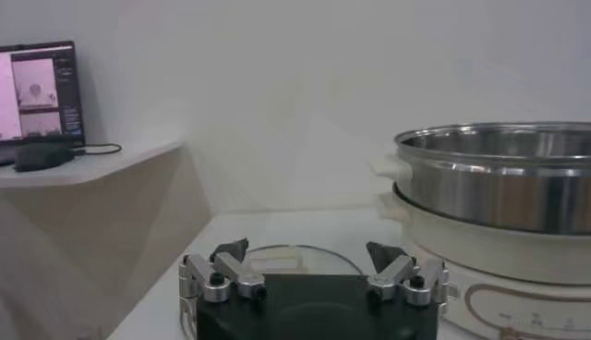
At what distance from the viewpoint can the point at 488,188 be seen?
30.1 cm

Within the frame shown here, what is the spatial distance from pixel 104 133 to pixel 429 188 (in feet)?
2.660

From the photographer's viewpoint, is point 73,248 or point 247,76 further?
point 73,248

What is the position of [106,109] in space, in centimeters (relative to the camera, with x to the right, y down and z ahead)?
(-49.5, -16.1, 78.3)

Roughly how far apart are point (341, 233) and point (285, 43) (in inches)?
17.43

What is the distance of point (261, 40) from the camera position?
2.294ft

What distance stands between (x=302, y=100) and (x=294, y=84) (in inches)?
1.62

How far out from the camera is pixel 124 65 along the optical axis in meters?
0.748

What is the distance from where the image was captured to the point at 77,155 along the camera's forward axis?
0.616 meters

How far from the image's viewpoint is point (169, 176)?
81.1 cm

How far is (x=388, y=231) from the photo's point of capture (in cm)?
63.2

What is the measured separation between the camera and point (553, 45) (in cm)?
62.9

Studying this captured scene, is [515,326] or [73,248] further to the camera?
[73,248]

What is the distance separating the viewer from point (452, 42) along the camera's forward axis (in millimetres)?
657

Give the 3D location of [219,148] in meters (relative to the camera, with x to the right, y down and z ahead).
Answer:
(-0.198, -0.059, 0.776)

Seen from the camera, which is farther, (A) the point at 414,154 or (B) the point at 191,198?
(B) the point at 191,198

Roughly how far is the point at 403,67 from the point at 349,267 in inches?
17.83

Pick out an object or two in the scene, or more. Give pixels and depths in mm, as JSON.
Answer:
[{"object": "steel pot", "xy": [499, 176], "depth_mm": 293}]
